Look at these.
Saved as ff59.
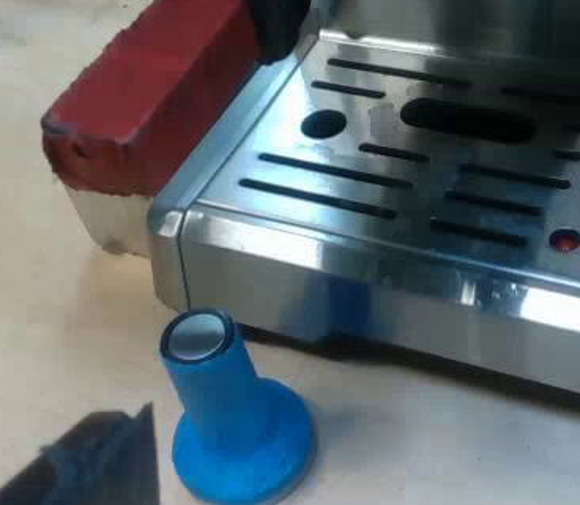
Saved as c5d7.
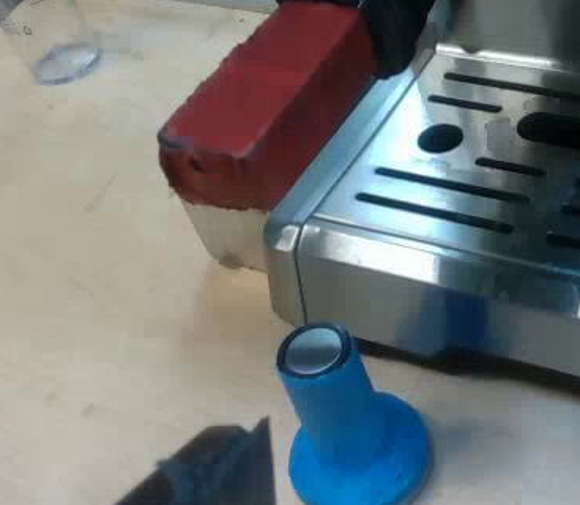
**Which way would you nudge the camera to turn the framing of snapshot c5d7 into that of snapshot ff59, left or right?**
right

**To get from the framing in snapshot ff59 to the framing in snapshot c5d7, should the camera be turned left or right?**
left

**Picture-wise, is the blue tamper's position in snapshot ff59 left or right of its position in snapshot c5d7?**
left

